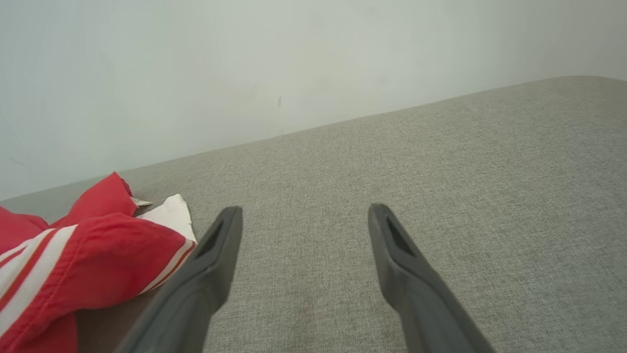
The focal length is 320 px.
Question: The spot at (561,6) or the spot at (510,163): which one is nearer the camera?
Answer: the spot at (510,163)

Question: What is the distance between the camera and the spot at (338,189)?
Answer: approx. 25.8 cm

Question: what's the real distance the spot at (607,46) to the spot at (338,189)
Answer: approx. 50.8 cm

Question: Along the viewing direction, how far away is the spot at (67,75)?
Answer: approx. 50.7 cm

